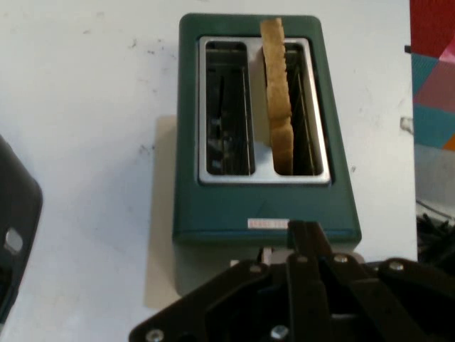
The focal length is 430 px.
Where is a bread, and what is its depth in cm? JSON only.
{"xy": [279, 103], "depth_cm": 28.3}
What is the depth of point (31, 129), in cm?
48.6
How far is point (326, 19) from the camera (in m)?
0.611
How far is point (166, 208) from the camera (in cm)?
44.9
